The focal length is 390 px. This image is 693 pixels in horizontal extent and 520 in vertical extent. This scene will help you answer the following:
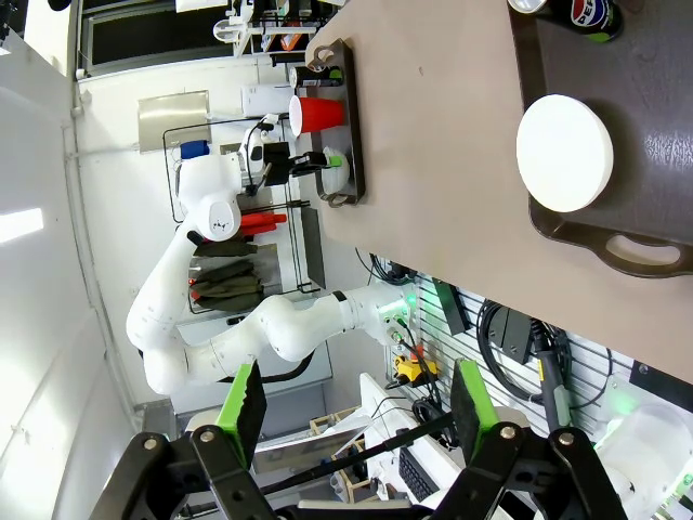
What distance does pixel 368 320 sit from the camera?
105.3 cm

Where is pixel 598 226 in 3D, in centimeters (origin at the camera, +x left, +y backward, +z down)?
(-25.7, -35.4, -4.3)

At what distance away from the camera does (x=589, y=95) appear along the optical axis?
0.320 metres

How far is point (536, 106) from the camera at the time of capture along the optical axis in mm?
333

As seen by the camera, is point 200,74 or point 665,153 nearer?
point 665,153

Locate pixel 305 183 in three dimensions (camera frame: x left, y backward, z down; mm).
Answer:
(494, -4145, -913)

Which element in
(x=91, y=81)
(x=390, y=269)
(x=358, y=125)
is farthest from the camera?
(x=91, y=81)

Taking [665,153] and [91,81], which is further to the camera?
[91,81]

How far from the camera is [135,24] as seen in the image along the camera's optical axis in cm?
335.2

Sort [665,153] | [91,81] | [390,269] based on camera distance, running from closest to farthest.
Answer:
[665,153], [390,269], [91,81]

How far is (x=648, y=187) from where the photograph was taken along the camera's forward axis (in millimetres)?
287

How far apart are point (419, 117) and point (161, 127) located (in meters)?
3.990

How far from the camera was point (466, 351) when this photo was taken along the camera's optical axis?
0.871 meters

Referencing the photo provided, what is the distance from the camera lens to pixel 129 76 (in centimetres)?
344.0

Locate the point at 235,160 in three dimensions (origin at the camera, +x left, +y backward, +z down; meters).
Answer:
(0.230, -0.735, -0.213)

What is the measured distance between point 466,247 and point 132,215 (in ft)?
13.767

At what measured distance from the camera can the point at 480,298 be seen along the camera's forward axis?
0.797 m

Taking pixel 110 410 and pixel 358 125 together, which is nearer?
pixel 358 125

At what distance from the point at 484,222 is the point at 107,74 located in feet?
14.834

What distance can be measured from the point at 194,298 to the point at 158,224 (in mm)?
925

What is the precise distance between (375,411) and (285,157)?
2.817 ft

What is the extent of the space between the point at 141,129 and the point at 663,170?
4.468 m

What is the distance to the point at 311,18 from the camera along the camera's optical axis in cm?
252.5
